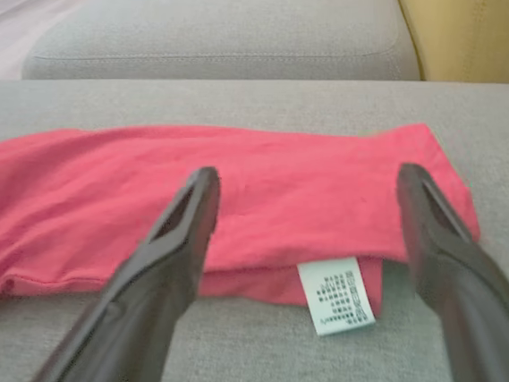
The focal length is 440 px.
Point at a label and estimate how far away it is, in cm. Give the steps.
Pixel: (337, 295)
Edges: (326, 260), (346, 331)
Apparent span = √((346 - 326)² + (331 - 260)²) = 74 px
Physical span ≈ 3.0 cm
Distance = focal length · physical span / apparent span = 440 · 3.0 / 74 = 17.8 cm
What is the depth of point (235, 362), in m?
0.177
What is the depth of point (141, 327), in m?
0.068
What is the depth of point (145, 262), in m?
0.078
